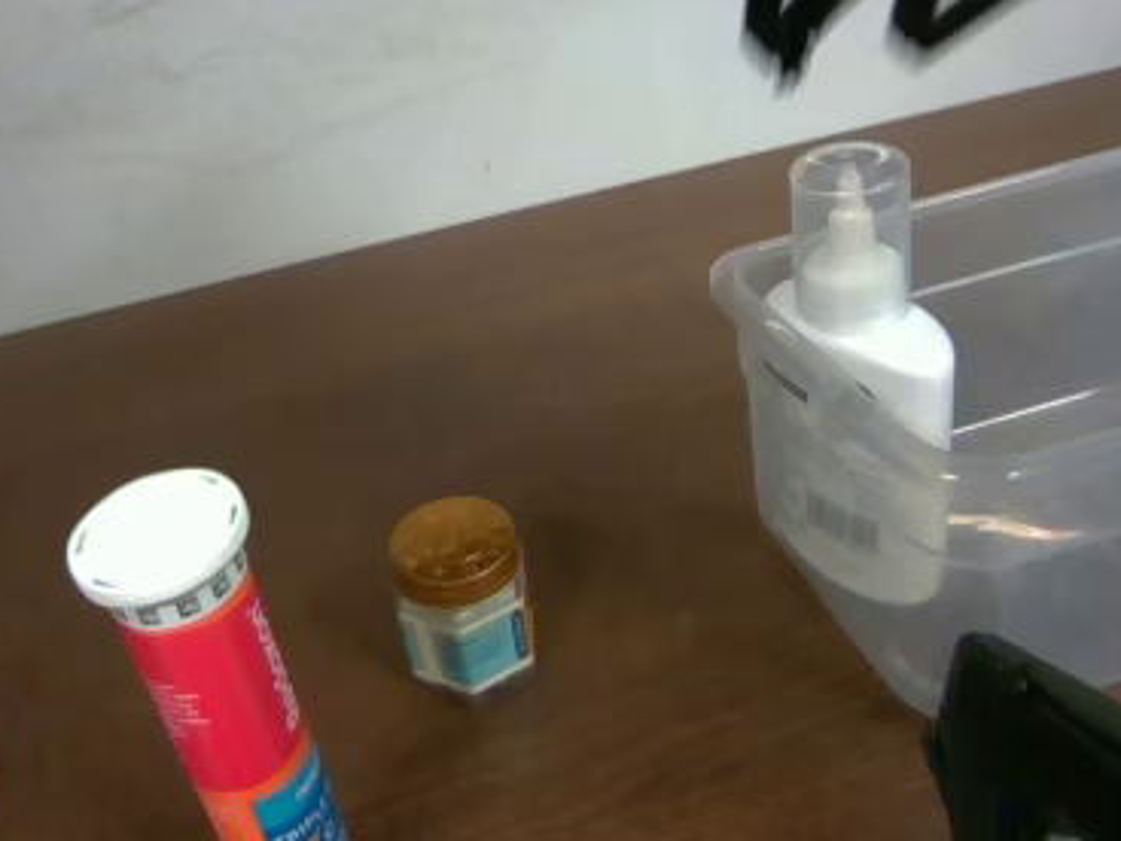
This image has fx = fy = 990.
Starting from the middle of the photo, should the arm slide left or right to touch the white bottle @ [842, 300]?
right
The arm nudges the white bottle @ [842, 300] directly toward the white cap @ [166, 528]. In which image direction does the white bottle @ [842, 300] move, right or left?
left
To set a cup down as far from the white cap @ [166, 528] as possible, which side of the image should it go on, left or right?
right
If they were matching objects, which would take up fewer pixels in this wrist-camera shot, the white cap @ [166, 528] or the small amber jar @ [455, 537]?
the small amber jar
